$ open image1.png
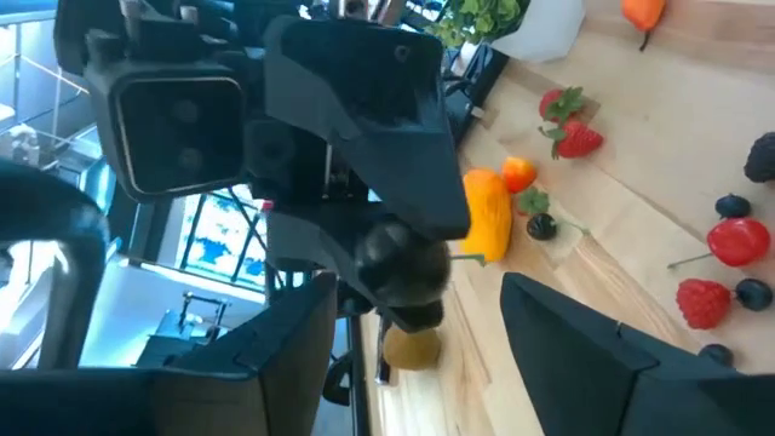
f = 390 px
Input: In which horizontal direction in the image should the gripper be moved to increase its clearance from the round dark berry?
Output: left
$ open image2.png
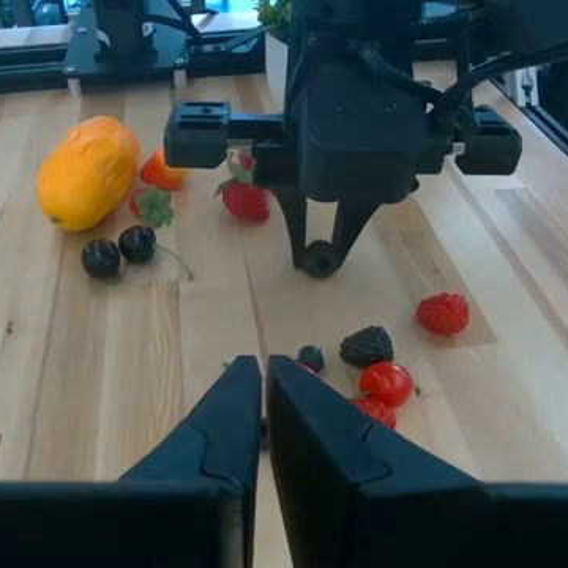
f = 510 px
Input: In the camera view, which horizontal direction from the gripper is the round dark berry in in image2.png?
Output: left
